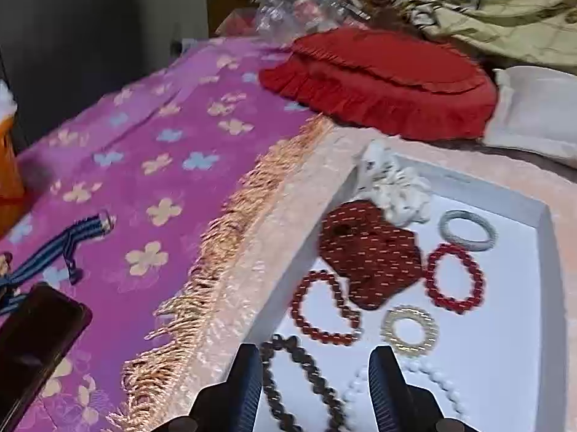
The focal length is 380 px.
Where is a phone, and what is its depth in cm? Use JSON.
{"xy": [17, 364], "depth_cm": 22.6}
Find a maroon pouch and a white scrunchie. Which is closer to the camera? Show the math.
Maroon pouch: pixel (371, 251), depth ≈ 28.1 cm
White scrunchie: pixel (395, 183), depth ≈ 35.2 cm
Comparison: 28.1 < 35.2
Answer: maroon pouch
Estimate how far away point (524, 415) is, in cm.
22.1
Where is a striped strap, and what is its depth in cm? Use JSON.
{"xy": [50, 252], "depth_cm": 30.7}
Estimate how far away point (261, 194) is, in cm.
37.9
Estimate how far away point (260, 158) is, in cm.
42.8
